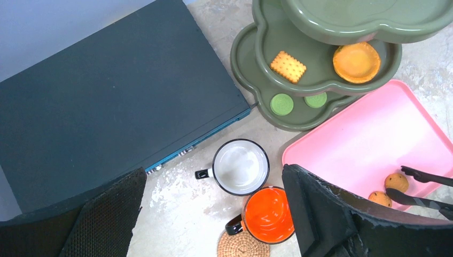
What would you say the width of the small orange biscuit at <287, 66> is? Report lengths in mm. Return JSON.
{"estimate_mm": 32}
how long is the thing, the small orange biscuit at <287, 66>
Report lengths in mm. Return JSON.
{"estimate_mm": 46}
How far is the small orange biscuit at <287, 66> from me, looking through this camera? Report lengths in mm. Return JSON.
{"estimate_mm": 331}
